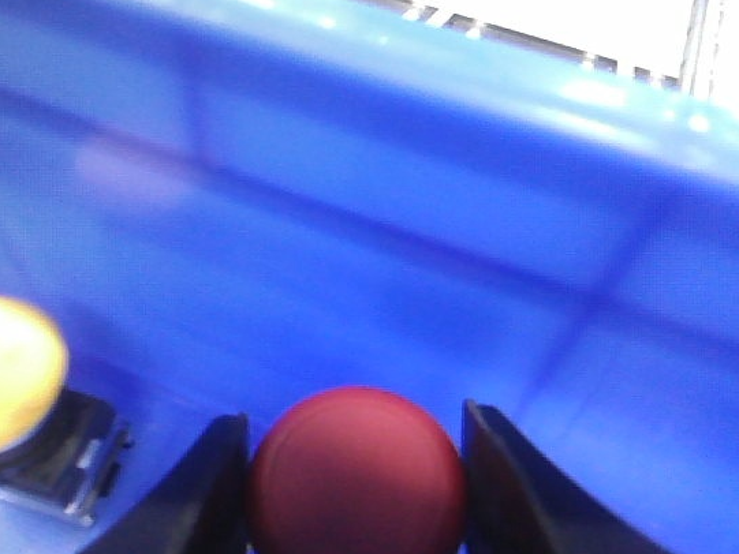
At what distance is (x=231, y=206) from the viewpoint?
0.124m

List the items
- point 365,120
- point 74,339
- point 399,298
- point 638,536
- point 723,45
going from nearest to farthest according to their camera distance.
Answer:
point 638,536, point 365,120, point 399,298, point 74,339, point 723,45

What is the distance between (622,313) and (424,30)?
0.177ft

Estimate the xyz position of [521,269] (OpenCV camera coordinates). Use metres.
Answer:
(0.024, -0.001, 0.109)

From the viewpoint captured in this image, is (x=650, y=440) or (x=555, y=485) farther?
(x=650, y=440)

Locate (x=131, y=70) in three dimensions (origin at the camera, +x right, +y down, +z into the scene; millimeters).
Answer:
(-38, -33, 106)

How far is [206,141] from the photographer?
0.112 metres

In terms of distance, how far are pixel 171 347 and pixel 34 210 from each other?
0.177 feet

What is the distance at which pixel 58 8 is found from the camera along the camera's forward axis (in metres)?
0.101

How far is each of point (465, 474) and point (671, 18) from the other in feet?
1.428

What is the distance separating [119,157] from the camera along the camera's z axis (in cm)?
12.5

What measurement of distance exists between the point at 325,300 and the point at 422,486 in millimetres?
51

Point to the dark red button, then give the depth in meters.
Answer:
(357, 505), 0.095 meters

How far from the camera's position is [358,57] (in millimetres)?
90

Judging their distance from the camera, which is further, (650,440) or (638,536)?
(650,440)

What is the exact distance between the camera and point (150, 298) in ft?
0.552

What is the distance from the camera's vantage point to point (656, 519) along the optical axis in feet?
0.529

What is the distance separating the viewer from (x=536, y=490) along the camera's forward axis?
85 mm
